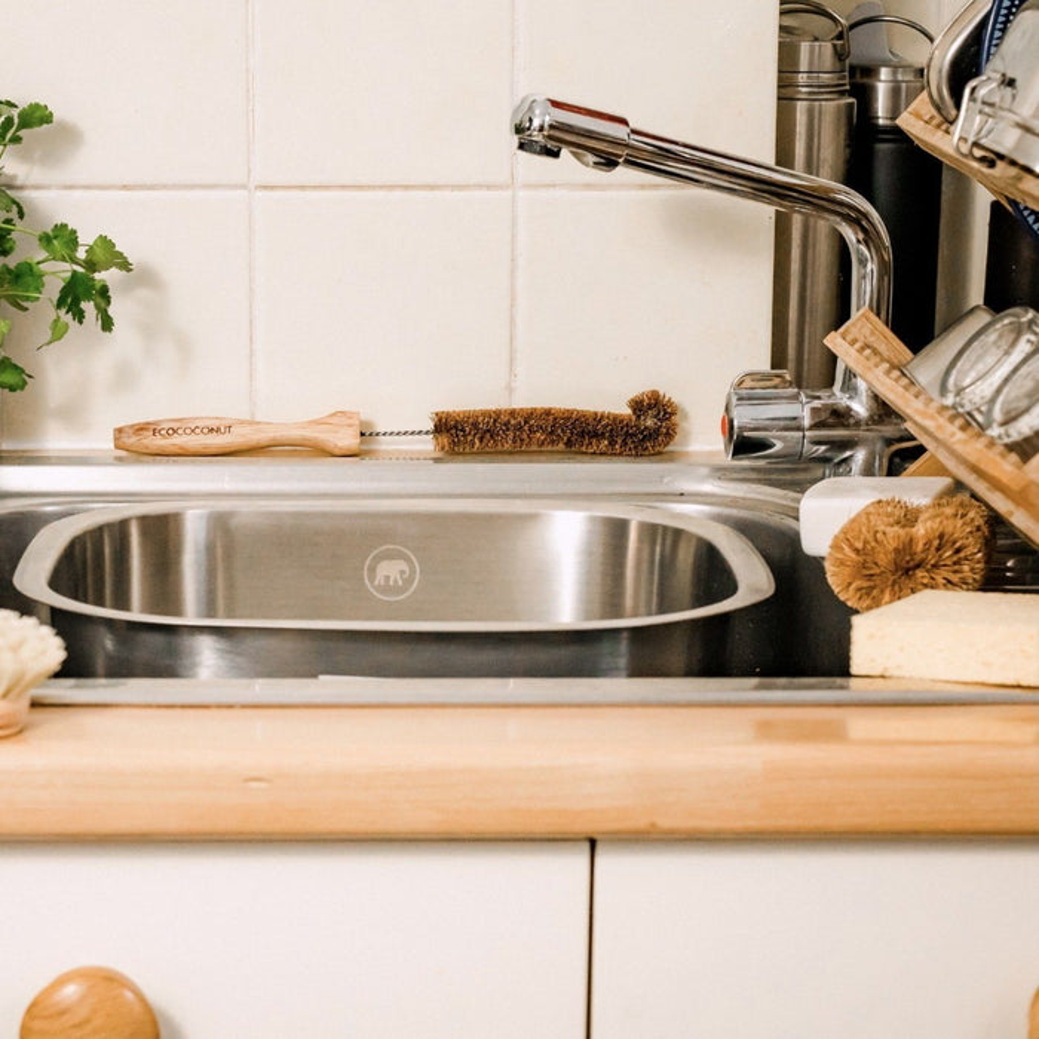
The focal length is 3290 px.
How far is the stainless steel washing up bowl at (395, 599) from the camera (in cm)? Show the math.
Opposite edges: (14, 585), (777, 585)
True size across the line of sight ~ 40.0 cm
Apparent size = 777 - 14 = 763 px
Distance = focal length * true size / apparent size = 3290 * 40.0 / 763 = 172.5 cm
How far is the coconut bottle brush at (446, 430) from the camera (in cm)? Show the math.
Opposite edges: (120, 426), (677, 426)
True size across the line of sight ~ 30.2 cm
Apparent size = 677 - 120 = 557 px
Distance = focal length * true size / apparent size = 3290 * 30.2 / 557 = 178.4 cm
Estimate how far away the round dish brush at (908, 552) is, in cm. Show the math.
Opposite edges: (824, 565), (993, 532)
True size across the line of sight ~ 8.0 cm
Apparent size = sqrt((993 - 824)**2 + (565 - 532)**2) = 172 px
Distance = focal length * true size / apparent size = 3290 * 8.0 / 172 = 153.0 cm
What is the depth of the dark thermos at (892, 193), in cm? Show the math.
Opposite edges: (894, 14), (902, 341)
True size across the line of sight ~ 18.1 cm
Apparent size = sqrt((902 - 894)**2 + (341 - 14)**2) = 327 px
Distance = focal length * true size / apparent size = 3290 * 18.1 / 327 = 182.1 cm
